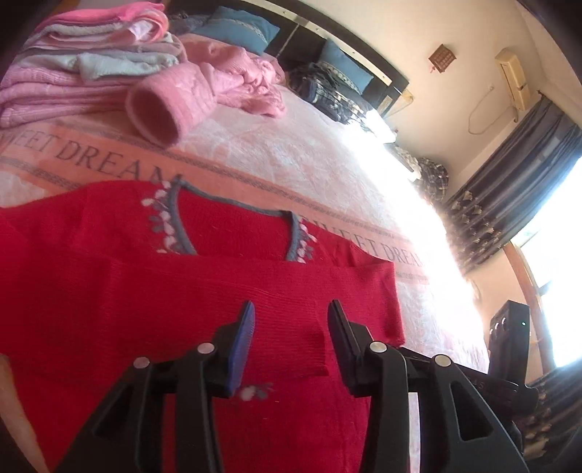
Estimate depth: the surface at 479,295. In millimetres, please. about 1689 mm
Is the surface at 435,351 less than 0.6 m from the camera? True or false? true
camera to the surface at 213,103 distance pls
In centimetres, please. about 33.9 cm
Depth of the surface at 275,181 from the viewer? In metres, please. about 0.360 m
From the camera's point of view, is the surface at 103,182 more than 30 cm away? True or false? false
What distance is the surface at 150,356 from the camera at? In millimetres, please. about 125 mm
